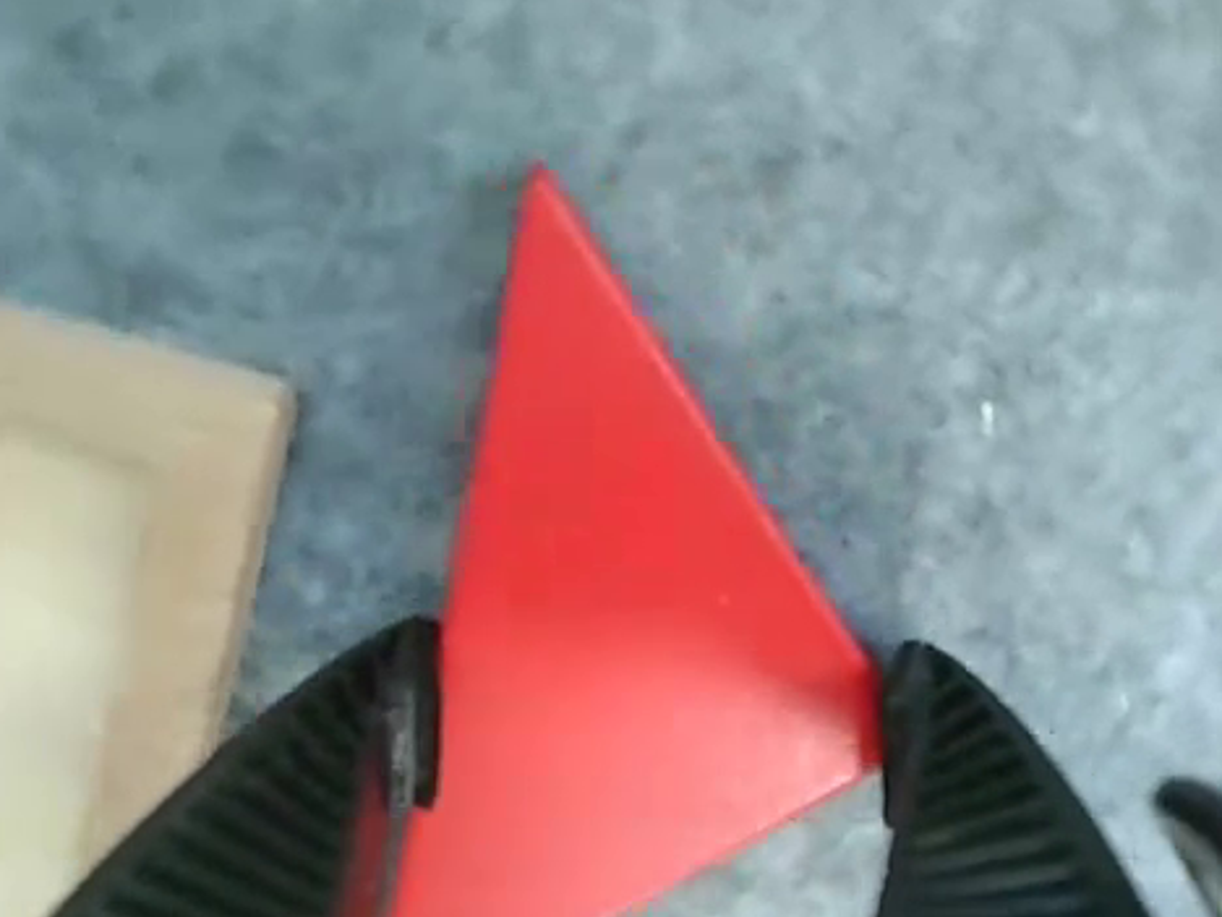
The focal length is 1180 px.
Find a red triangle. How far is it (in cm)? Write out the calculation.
Position in the image: (661, 691)
Edge pixels: (449, 603), (873, 677)
Size in the image = √((873 − 449)² + (677 − 603)²) = 430 px
Real size ≈ 4.2 cm
Distance = focal length × real size / size in the image = 1180 × 4.2 / 430 = 11.5 cm
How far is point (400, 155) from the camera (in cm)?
11.2
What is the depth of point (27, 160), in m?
0.113
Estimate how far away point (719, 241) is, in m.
0.114
